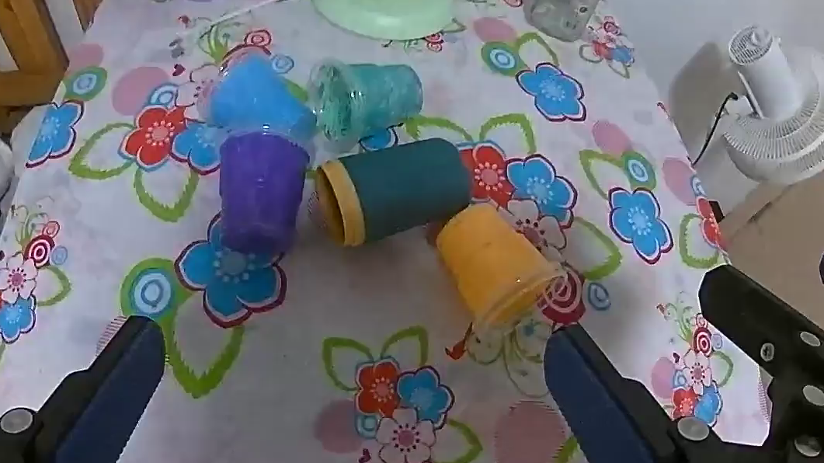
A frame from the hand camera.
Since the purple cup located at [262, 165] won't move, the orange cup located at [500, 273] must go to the left in the image to meet it.
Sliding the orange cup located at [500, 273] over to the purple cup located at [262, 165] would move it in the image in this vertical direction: up.
